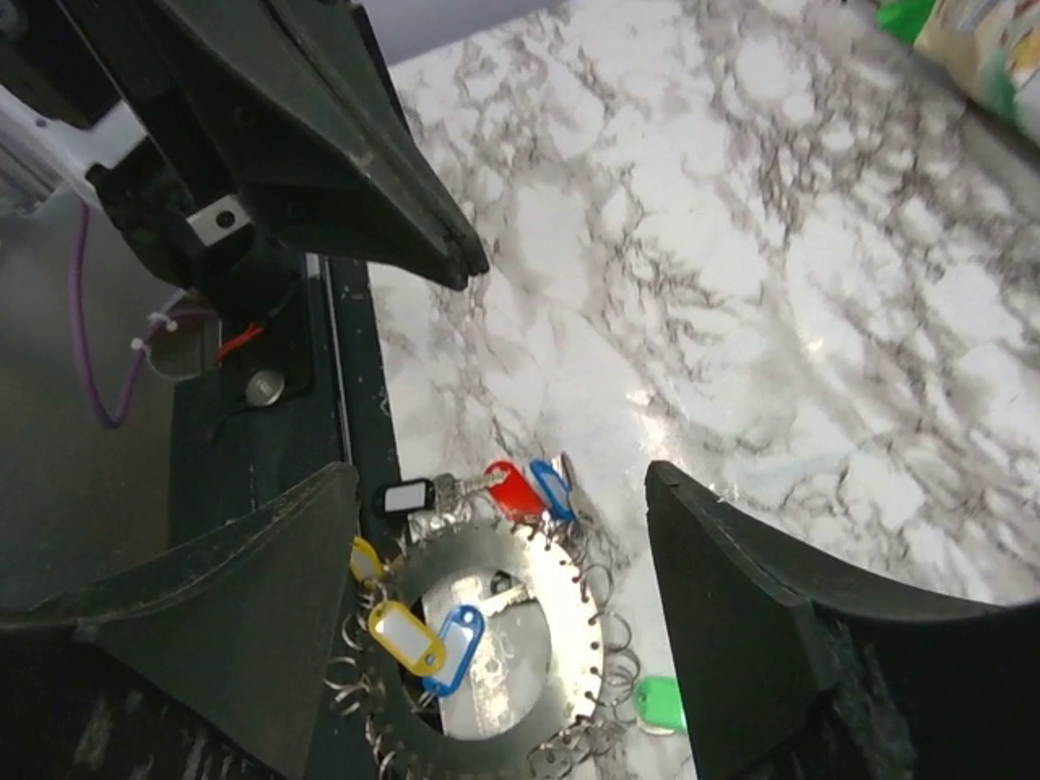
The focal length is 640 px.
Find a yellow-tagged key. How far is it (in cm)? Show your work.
Position in the image: (410, 641)
Edge pixels: (374, 607), (439, 668)
Size in pixels = √((439 - 374)² + (668 - 607)²) = 89 px
Actual size ≈ 4.9 cm
Distance from the camera = focal length · actual size / size in pixels = 640 · 4.9 / 89 = 35.2 cm
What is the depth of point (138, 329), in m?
0.524
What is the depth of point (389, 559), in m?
0.382
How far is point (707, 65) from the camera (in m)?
0.524
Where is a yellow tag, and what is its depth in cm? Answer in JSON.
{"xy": [366, 567], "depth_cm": 36.6}
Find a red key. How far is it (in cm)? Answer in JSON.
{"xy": [517, 499], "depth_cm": 37.4}
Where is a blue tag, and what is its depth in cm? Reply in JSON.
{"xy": [463, 624], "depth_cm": 34.8}
